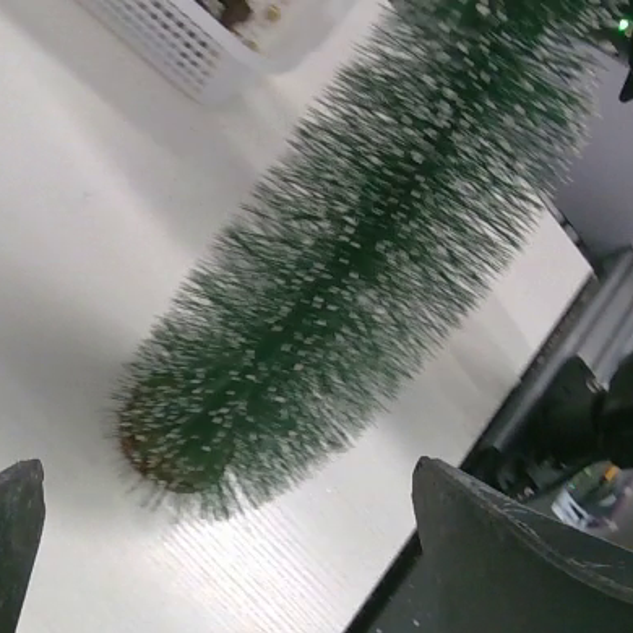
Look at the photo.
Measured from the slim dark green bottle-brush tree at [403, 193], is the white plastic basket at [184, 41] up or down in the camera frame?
up
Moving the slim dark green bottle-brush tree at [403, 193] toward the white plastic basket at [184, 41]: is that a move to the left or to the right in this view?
left
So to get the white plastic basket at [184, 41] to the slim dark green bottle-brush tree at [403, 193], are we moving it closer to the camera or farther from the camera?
closer
